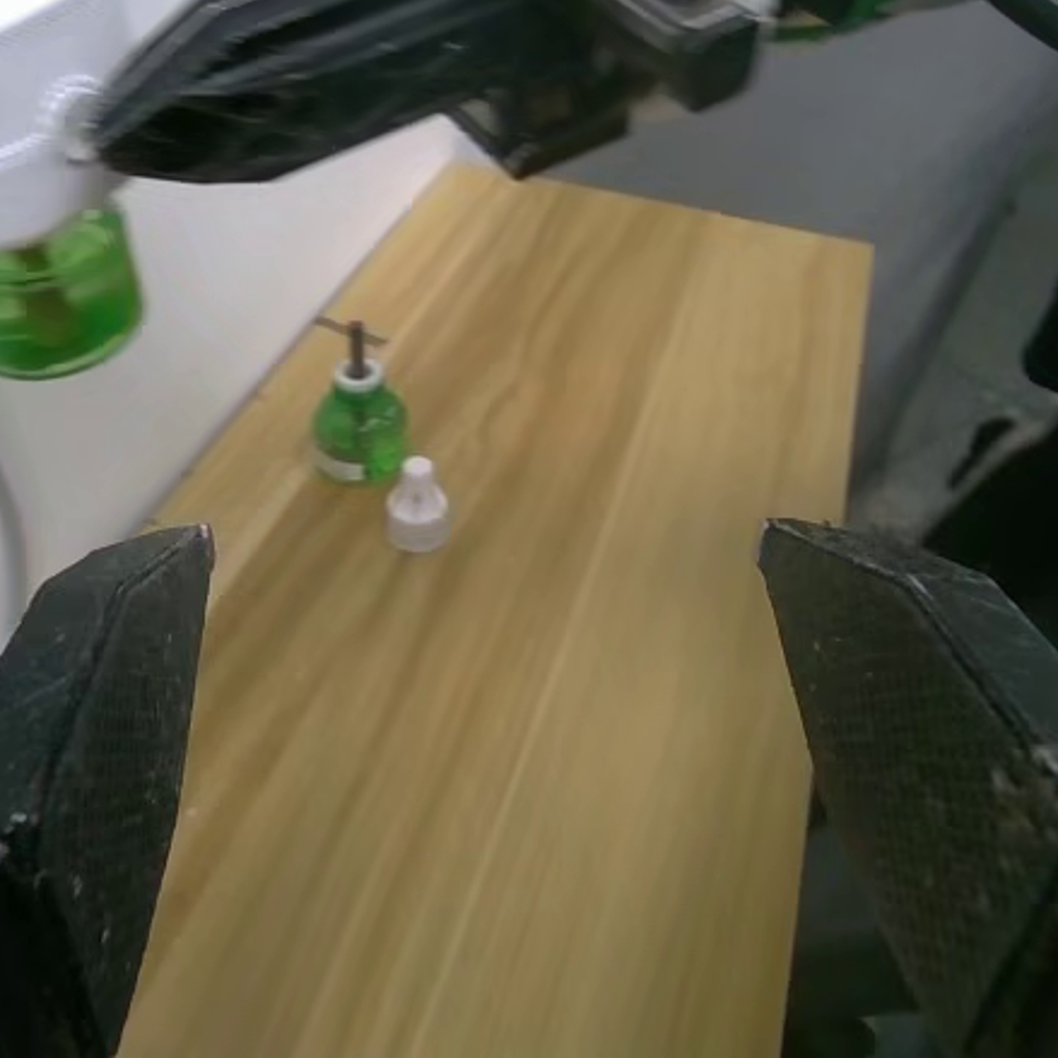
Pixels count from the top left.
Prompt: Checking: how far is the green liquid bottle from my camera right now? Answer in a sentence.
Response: The depth at the green liquid bottle is 0.200 m.

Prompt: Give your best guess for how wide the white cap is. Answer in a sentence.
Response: The white cap has a width of 0.027 m.

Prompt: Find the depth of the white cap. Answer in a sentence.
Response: Relative to the camera, the white cap sits at a depth of 0.412 m.

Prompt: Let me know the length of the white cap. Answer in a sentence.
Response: The span of the white cap along its longest direction is 0.044 m.

